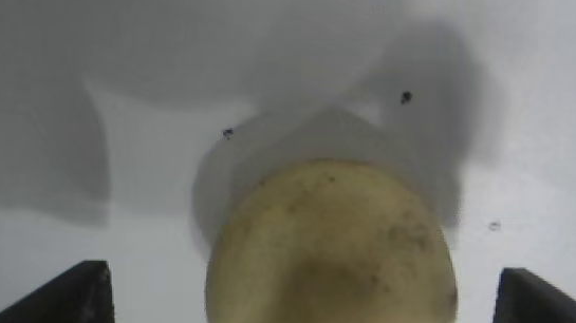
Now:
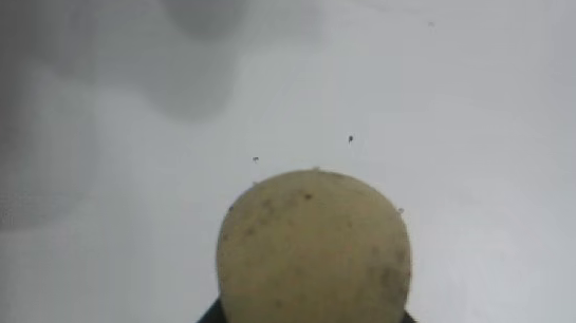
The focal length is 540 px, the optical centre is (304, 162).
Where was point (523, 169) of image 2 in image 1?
out of view
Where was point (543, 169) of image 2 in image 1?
out of view
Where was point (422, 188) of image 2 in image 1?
[537, 156]
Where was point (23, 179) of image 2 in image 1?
out of view
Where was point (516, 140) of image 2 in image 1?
out of view
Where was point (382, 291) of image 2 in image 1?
on the gripper
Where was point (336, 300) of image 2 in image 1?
moved
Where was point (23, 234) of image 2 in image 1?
out of view
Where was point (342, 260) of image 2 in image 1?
moved
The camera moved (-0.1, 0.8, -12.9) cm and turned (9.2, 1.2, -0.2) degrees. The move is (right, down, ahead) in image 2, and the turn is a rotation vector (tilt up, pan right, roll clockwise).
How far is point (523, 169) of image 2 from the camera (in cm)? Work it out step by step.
In image 1: out of view, so can't triangulate
Estimated depth ~ 26.4 cm
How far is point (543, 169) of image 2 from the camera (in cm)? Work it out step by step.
In image 1: out of view, so can't triangulate
Estimated depth ~ 26.4 cm
